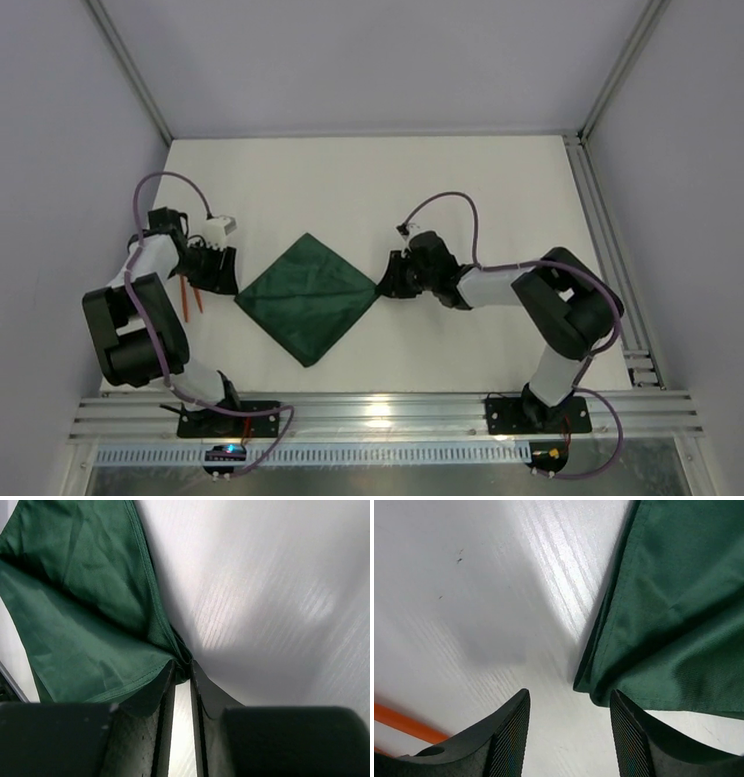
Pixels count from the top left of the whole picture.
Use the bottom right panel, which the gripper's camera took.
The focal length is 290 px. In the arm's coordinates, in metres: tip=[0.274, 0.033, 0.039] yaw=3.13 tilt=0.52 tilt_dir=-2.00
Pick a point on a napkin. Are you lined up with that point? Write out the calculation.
Napkin: pixel (708, 594)
Going straight down, the gripper lands at: (558, 673)
Gap right in the image ~ 0.093 m
Gap up in the image ~ 0.044 m
Image right, in the arm's axes = (cos(yaw), sin(yaw)) = (cos(3.13), sin(3.13)) = (-1.000, 0.012)
Image up, in the arm's axes = (-sin(yaw), cos(yaw)) = (-0.012, -1.000)
Move = gap right * image right + gap up * image up = 0.093 * (-1.000, 0.012) + 0.044 * (-0.012, -1.000) = (-0.094, -0.043) m
Goal = tip + move = (0.274, 0.033) + (-0.094, -0.043) = (0.180, -0.010) m
Length of the move = sqrt((-0.094)**2 + (-0.043)**2) = 0.103 m
Lined up (within 0.02 m)? 0.103 >= 0.02, so no
